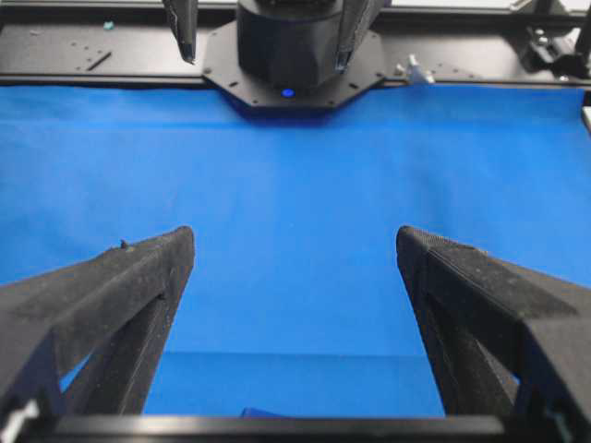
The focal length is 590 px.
[request] Please identify which of point (528, 16) and point (35, 214) is nearest the camera.
[reply] Point (35, 214).
[request] Range to point (572, 173)?
[reply] 576 mm.
[request] Is point (503, 393) nearer the camera than point (503, 210), or is it the reverse?
[reply] Point (503, 393).
[request] In this picture, how far from the camera is point (559, 56)?
[reply] 705 mm.
